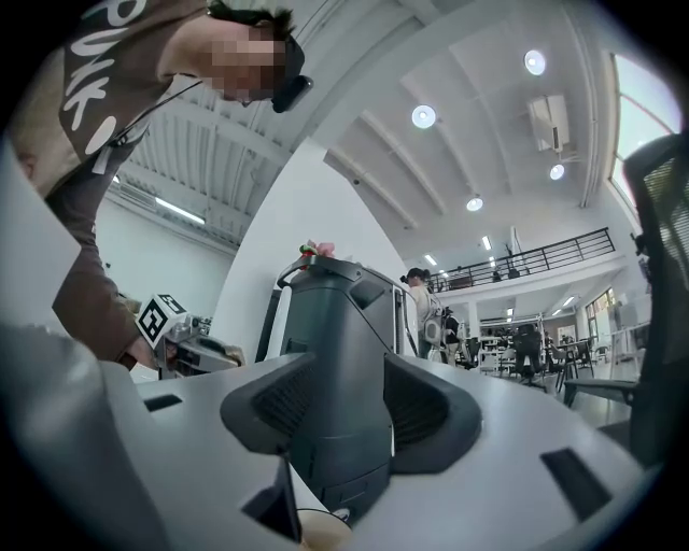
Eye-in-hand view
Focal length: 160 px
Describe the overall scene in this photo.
A fisheye view shows a large, bright indoor workspace with a high white ceiling, round lights and a railed upper level. A dark grey device stands in the middle on a pale surface, and a person in a dark shirt leans in from the left. Other people, chairs and equipment are visible in the background on the right.
Is the gap between the camera and the spot at pixel (239, 271) smaller than 1 meter?
Yes.
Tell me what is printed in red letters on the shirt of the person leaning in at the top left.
The letters are white, not red; they include "PUNK".
depth from camera for the spot at pixel (404, 192)
(Unit: metres)
The depth is 5.5 meters.
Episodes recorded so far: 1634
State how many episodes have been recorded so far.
So far, 1634 episodes have been recorded.
what depth is the dark machine at (346, 366) at
(Unit: metres)
0.4 meters, roughly.
When you look at this photo, can you tell me which of the two, the spot at pixel (388, 245) or the spot at pixel (411, 239), is positioned farther away from the camera that took it?
The spot at pixel (411, 239) sits farther back.
